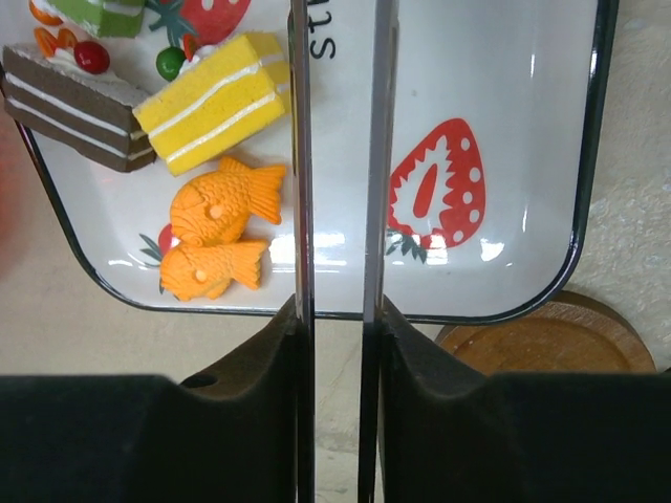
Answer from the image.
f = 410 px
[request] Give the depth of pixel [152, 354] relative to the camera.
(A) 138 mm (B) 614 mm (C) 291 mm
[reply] (C) 291 mm
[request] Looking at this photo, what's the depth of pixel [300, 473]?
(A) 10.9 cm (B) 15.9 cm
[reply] (A) 10.9 cm
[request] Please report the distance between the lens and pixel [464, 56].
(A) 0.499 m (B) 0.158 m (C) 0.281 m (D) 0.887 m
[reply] (B) 0.158 m
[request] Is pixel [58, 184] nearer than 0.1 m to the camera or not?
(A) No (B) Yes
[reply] (A) No
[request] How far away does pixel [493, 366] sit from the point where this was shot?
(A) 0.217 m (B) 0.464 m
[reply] (A) 0.217 m
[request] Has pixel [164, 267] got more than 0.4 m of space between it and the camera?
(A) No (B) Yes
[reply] (A) No
